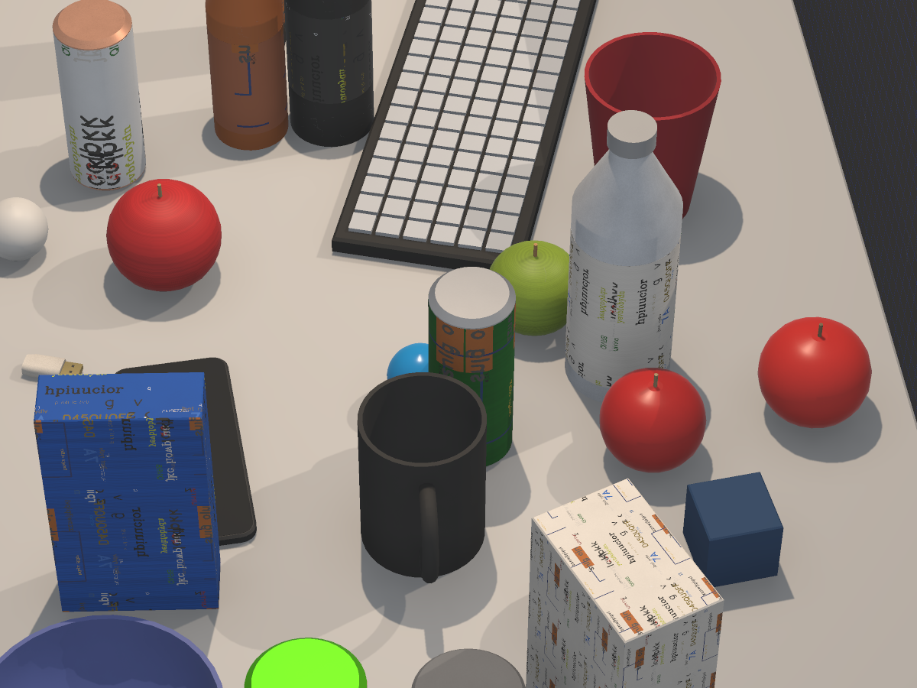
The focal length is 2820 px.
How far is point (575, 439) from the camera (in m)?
1.799
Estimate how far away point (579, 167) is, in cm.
198.1
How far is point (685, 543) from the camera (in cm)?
173.8
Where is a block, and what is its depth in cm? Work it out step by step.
Pixel: (733, 529)
Edge pixels: (724, 478), (742, 581)
Apparent size = √((742 − 724)² + (581 − 478)²) = 105 px
Actual size ≈ 6.3 cm
Depth = focal length × actual size / apparent size = 2820 × 6.3 / 105 = 169.2 cm
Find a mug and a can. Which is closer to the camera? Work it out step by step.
Mug: at (419, 498), depth ≈ 166.5 cm
Can: at (99, 93), depth ≈ 189.4 cm
Depths: 166.5 < 189.4
Closer: mug
